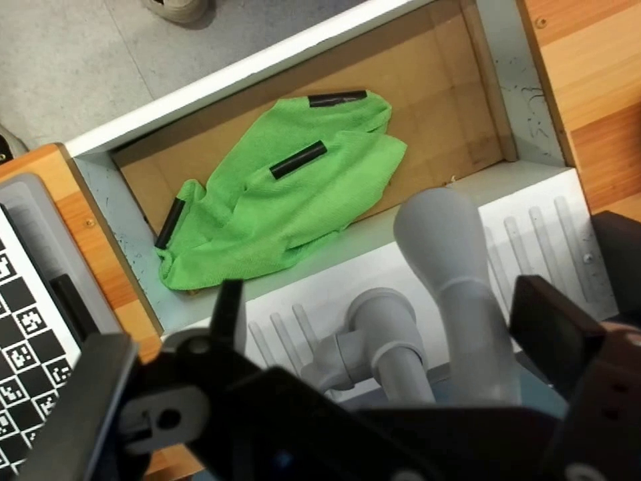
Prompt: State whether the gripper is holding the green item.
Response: No, the green item is lying loose and the gripper is not holding it.

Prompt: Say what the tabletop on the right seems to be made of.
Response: It seems to be made of wood, with visible strips of varying brown tones.

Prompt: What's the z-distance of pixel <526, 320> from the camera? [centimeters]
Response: 14.5

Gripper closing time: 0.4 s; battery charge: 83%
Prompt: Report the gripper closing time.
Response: The gripper closing time is 0.4 s.

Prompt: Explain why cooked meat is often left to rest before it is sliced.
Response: Resting helps the meat keep more of its juices when it is cut.

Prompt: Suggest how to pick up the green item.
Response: Pinch a raised fold of the soft fabric and lift it straight up so it clears the sides.

